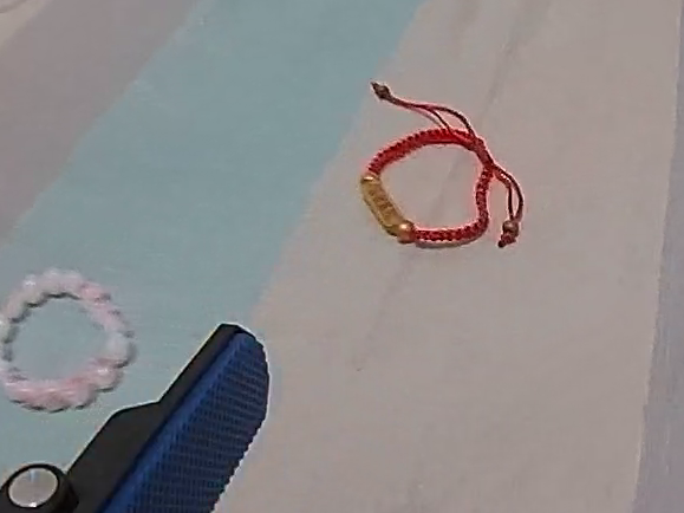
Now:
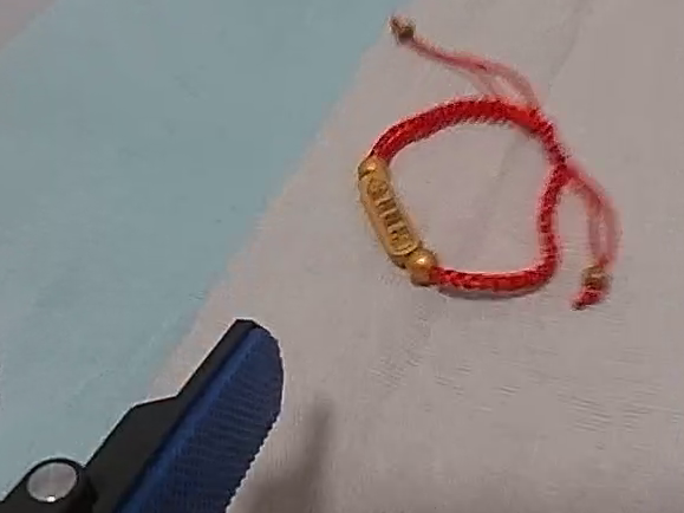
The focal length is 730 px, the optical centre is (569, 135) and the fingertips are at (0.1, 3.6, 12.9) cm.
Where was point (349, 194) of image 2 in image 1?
[356, 195]
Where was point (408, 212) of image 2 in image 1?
[393, 200]
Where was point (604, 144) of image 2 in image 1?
[515, 149]
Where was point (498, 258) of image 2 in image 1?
[452, 220]
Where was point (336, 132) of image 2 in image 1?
[345, 159]
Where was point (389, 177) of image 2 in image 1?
[380, 182]
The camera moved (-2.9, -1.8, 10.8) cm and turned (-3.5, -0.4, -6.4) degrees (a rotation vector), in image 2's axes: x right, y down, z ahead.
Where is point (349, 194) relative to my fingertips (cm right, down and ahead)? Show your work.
Match in image 1: (356, 195)
Lens distortion: small
With the camera's turn undone = (356, 195) rotated by (3.5, 0.4, 6.4) degrees = (359, 127)
Shift in y = 127 − 194 = -67 px
Pixels from centre = 127 − 135 = -8 px
Depth = (focal length × move down − pixels from centre × move ahead) ÷ shift = (730 × (-1.8) − (-8) × 10.8) ÷ (-67) = (-1314 − (-86.4)) ÷ (-67) = -1227.6 ÷ (-67) = 18.3 cm
Right of the camera ≈ -5.7 cm
Down from the camera ≈ 1.5 cm
From the fingertips = (right, down, depth) − fingertips = (-5.7, 1.5, 18.3) − (0.1, 3.6, 12.9) = (-5.8, -2.1, 5.4) cm
Between the fingers? no
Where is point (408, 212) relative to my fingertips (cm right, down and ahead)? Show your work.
Match in image 1: (393, 200)
Lens distortion: small
With the camera's turn undone = (393, 200) rotated by (3.5, 0.4, 6.4) degrees = (395, 136)
Shift in y = 136 − 212 = -76 px
Pixels from centre = 136 − 135 = 1 px
Depth = (focal length × move down − pixels from centre × move ahead) ÷ shift = (730 × (-1.8) − 1 × 10.8) ÷ (-76) = (-1314 − 10.8) ÷ (-76) = -1324.8 ÷ (-76) = 17.4 cm
Right of the camera = (x − centre x) × depth ÷ focal length = (408 − 569) × 17.4 ÷ 730 = -3.8 cm
Down from the camera = (y − centre y) × depth ÷ focal length = (212 − 135) × 17.4 ÷ 730 = 1.8 cm
From the fingertips = (right, down, depth) − fingertips = (-3.8, 1.8, 17.4) − (0.1, 3.6, 12.9) = (-3.9, -1.8, 4.5) cm
Between the fingers? no
